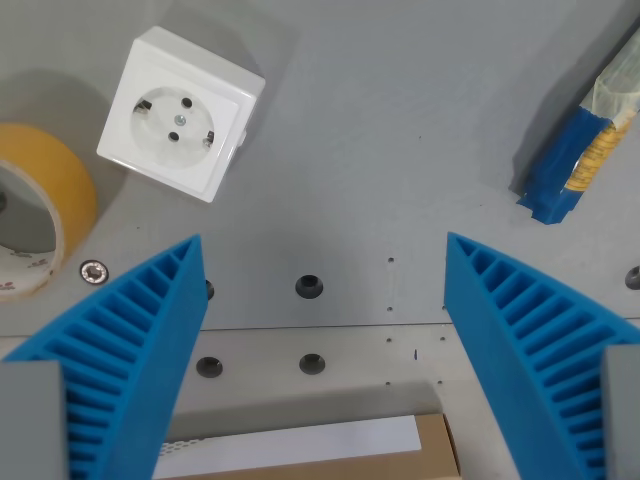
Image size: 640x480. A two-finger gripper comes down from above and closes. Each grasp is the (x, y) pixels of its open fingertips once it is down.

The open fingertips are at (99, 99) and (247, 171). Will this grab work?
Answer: Yes

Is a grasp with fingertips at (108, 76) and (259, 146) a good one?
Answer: Yes

